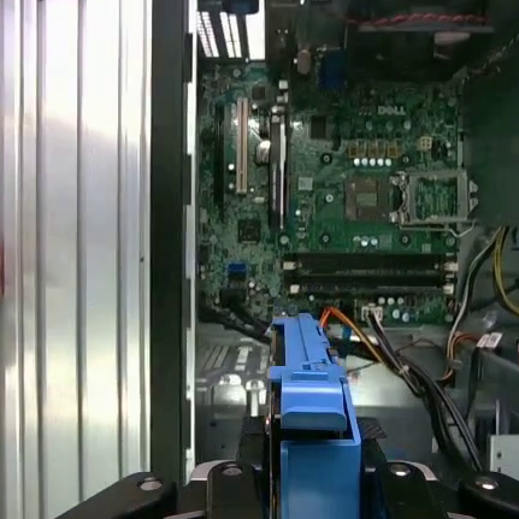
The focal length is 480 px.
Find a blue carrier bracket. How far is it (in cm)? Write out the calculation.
Location: (320, 446)
Opposite edges: (280, 429), (356, 424)
Size in the image = √((356 - 280)² + (429 - 424)²) = 76 px
True size ≈ 2.1 cm
Distance = focal length · true size / size in the image = 480 · 2.1 / 76 = 13.3 cm
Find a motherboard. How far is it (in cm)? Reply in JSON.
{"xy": [334, 190], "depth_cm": 44.8}
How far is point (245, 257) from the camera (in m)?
0.447
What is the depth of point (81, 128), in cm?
46.4
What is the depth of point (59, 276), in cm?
46.5
